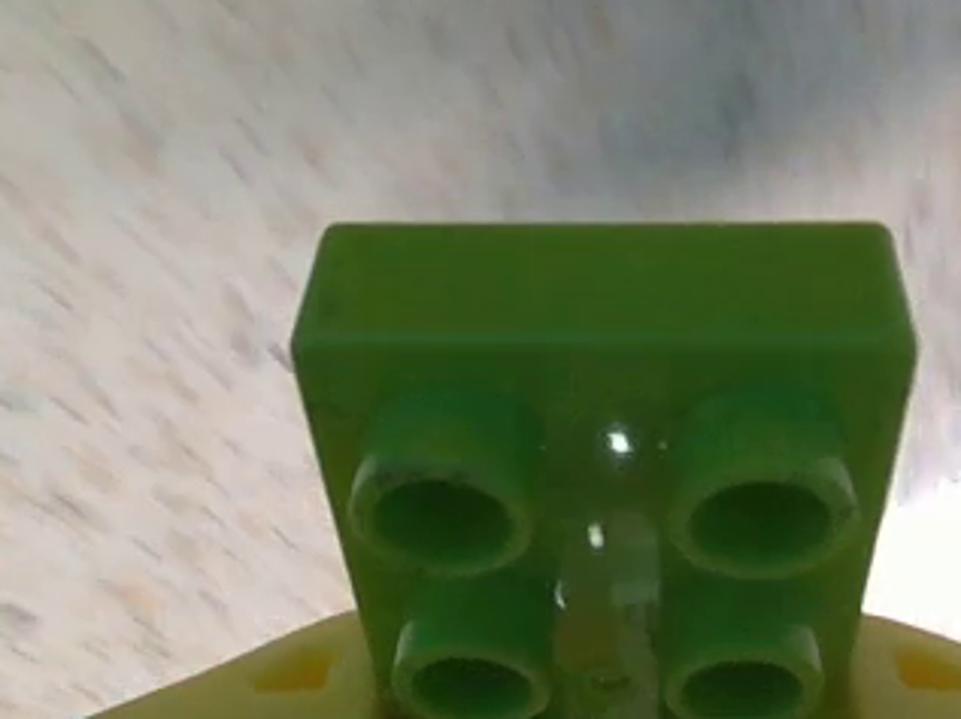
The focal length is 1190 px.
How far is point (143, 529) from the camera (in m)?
0.17
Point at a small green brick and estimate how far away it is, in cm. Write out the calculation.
Position in the image: (610, 441)
Opposite edges: (353, 577), (865, 577)
Size in the image = 865 - 353 = 512 px
Physical size ≈ 3.1 cm
Distance from the camera = focal length · physical size / size in the image = 1190 · 3.1 / 512 = 7.2 cm
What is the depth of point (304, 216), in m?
0.16
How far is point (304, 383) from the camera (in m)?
0.07
